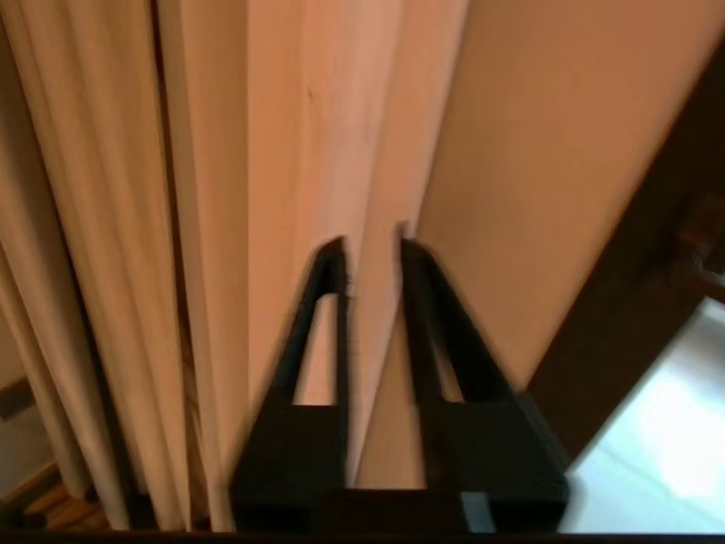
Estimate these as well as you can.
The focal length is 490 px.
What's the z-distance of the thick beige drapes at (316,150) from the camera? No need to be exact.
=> 15 in
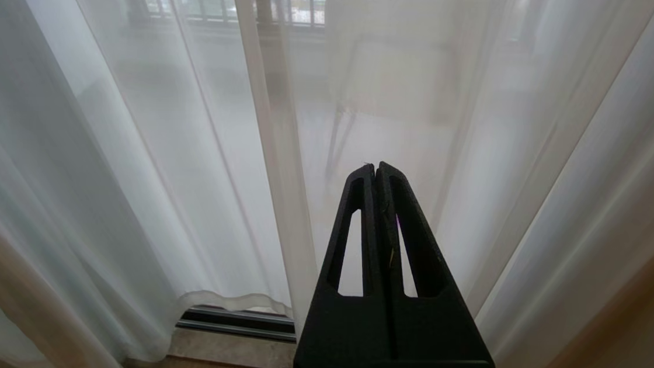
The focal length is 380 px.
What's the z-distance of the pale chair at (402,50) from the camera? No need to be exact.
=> 19 in
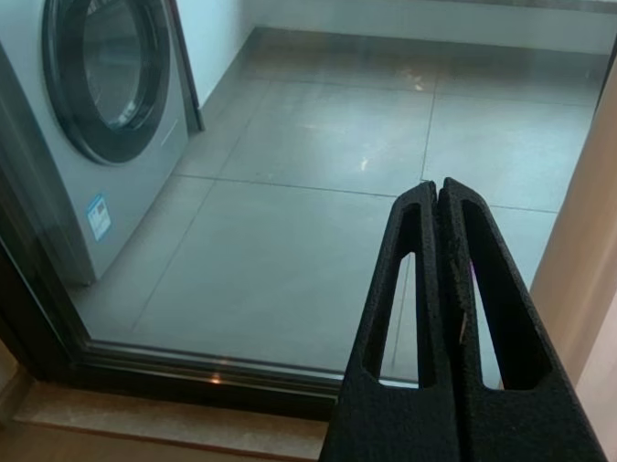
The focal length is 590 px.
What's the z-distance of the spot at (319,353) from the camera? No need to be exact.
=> 48 in
